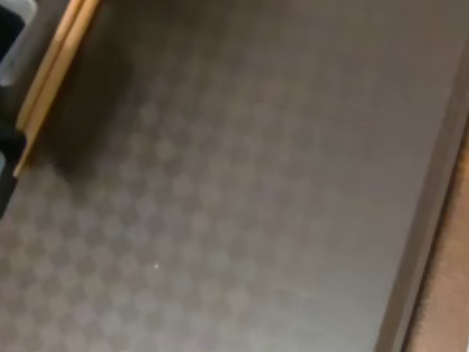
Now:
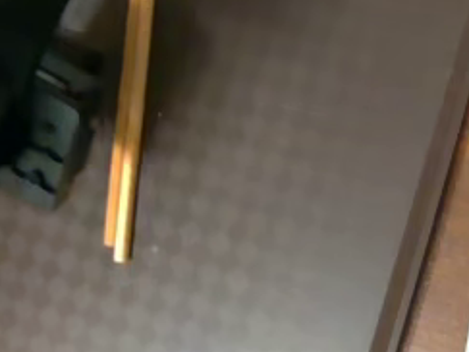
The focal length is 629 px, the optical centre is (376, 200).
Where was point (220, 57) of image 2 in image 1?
[223, 75]
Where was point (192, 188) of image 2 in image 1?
[193, 205]
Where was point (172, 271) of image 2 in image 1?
[173, 288]
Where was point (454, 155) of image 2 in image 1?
[453, 174]
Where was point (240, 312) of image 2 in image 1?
[240, 329]
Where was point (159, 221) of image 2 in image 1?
[160, 238]
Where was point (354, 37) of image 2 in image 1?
[354, 57]
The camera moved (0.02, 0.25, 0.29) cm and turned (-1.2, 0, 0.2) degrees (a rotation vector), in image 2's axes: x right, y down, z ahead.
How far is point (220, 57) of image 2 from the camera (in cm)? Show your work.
Same point in image 1: (223, 75)
Lens distortion: small
Corrected for the turn = (223, 75) rotated by (1.2, 0, -0.2) degrees = (222, 62)
Parallax in y = 62 − 57 = 5 px, too small to triangulate
Depth by eye ≈ 36.8 cm
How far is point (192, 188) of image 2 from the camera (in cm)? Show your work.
Same point in image 1: (193, 205)
Lens distortion: small
Corrected for the turn = (193, 205) rotated by (1.2, 0, -0.2) degrees = (193, 192)
Parallax in y = 192 − 188 = 4 px, too small to triangulate
Depth by eye ≈ 36.3 cm
